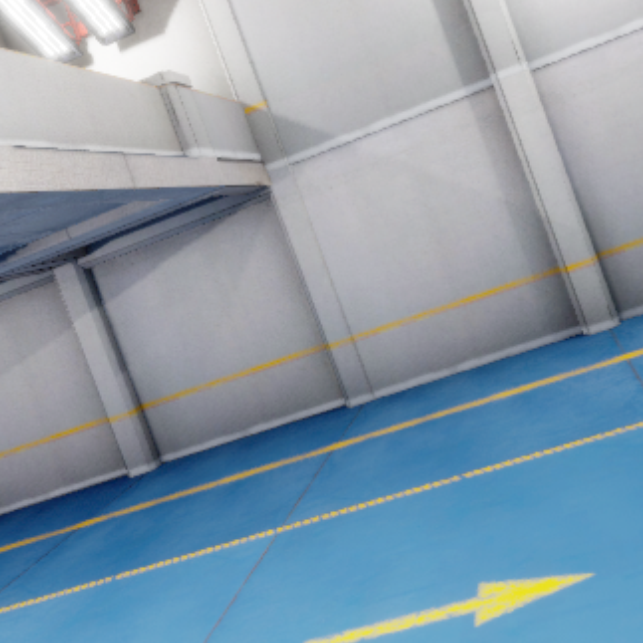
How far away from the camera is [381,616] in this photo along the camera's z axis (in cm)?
488

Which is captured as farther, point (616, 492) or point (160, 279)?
point (160, 279)

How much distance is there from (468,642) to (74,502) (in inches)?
366

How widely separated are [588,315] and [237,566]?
5.70m

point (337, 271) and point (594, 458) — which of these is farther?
point (337, 271)

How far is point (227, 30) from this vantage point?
9904mm

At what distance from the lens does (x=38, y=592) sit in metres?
8.46

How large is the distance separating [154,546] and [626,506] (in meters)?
5.56

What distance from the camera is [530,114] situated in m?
8.61

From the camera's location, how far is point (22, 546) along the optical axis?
10680 millimetres

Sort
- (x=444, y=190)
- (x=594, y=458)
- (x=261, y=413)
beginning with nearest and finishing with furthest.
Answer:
(x=594, y=458) < (x=444, y=190) < (x=261, y=413)

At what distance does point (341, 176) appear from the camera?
390 inches

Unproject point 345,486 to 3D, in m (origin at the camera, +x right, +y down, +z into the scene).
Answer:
(0.33, 1.77, 7.51)

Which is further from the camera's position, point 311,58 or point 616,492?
point 311,58

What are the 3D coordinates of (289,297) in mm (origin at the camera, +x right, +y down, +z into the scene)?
(-458, -467, 10836)

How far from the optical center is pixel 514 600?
434 centimetres

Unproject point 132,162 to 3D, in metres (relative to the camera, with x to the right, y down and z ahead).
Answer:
(-1.93, -1.72, 6.89)

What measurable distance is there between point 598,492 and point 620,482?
20 cm

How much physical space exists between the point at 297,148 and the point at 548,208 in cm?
404

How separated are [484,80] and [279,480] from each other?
627 centimetres

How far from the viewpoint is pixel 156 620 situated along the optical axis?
642 cm

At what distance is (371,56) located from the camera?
30.6 feet

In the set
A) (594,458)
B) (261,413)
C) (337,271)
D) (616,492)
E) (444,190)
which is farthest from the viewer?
(261,413)
